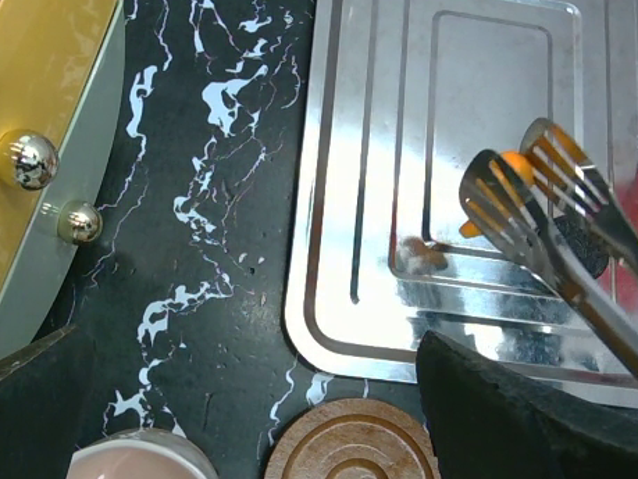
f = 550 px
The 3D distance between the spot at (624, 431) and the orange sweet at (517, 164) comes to 21.6 cm.
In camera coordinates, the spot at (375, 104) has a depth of 37.8 cm.
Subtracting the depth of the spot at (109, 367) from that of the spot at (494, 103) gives 9.2 cm.
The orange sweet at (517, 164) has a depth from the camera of 28.0 cm.
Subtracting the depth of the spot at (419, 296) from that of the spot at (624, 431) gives -26.9 cm.
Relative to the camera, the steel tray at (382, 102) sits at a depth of 38.0 cm.
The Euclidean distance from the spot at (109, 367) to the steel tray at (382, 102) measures 24.7 cm.
